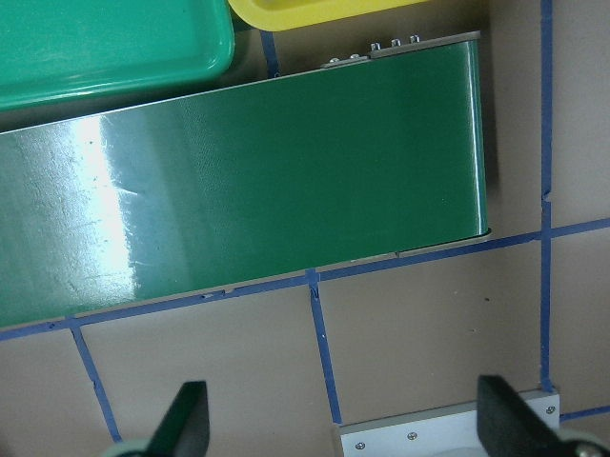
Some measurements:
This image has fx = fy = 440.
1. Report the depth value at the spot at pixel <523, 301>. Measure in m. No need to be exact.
Approx. 0.47 metres
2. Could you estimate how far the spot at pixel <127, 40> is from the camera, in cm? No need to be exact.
Approx. 36 centimetres
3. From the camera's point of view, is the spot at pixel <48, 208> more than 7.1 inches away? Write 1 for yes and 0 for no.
1
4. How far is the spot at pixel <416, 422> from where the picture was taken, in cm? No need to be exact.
Approx. 50 centimetres
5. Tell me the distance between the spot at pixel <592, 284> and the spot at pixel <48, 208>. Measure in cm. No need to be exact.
Approx. 52 centimetres
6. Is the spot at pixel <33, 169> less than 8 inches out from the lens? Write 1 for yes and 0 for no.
0
